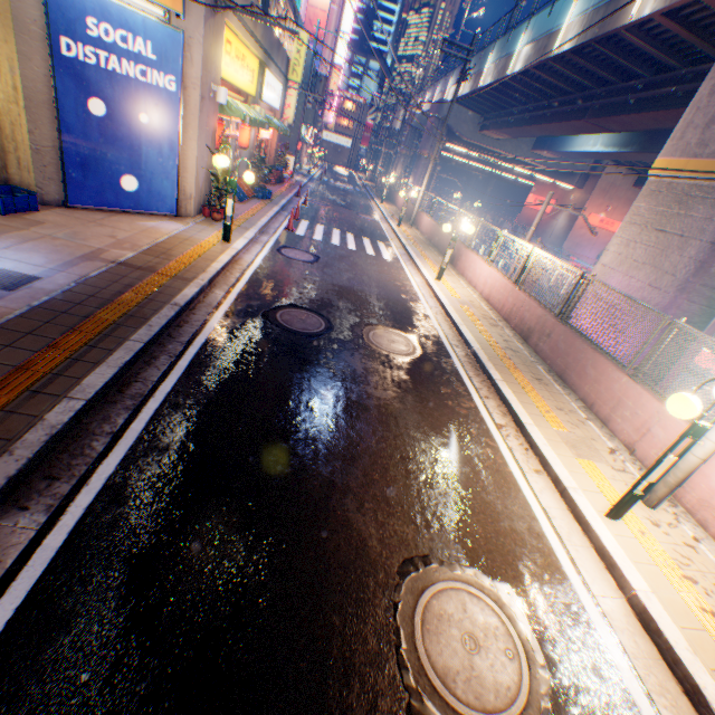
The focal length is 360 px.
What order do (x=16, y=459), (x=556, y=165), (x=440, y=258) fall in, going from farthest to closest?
1. (x=556, y=165)
2. (x=440, y=258)
3. (x=16, y=459)

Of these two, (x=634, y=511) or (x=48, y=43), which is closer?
(x=634, y=511)

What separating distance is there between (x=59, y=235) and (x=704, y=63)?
68.9 ft

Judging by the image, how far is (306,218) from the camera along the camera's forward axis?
1769 centimetres

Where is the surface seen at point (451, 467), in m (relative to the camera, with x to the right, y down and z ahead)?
(1.34, 1.56, 5.06)

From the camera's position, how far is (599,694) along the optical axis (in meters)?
3.10

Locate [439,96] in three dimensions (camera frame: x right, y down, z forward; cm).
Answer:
(822, -2611, 3578)

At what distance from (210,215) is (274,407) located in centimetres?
948

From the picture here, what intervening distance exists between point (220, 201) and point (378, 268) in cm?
574

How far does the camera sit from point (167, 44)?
8586mm

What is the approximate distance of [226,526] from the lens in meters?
3.44

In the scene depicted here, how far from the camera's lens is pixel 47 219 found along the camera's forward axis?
8.03m

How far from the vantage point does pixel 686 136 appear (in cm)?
831

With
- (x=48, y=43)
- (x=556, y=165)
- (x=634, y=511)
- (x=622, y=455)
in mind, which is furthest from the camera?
(x=556, y=165)

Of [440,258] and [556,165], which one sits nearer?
[440,258]

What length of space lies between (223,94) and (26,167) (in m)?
5.50

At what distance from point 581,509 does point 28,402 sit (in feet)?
22.0

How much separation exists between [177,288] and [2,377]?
11.1 feet

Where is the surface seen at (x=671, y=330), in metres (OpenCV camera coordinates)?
(5.32, -0.46, 6.05)

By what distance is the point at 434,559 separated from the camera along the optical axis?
3.76 metres

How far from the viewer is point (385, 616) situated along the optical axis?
3158 millimetres

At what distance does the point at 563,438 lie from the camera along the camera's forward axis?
618cm
